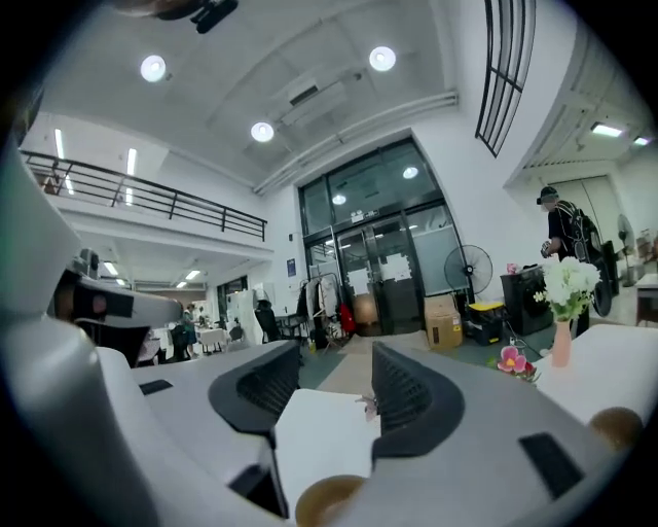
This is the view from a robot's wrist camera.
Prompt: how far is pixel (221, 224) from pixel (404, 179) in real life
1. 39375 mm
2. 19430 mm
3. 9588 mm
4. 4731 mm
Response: 4

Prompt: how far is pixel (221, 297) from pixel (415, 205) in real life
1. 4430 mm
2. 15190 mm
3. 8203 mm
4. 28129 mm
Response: 3

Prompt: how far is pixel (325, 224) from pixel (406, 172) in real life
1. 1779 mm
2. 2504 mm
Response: 2

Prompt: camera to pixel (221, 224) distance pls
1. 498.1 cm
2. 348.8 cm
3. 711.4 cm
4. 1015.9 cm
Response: 2

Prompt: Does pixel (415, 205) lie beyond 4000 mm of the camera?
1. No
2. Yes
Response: 1

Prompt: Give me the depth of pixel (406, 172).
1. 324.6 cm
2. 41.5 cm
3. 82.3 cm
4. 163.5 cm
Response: 1

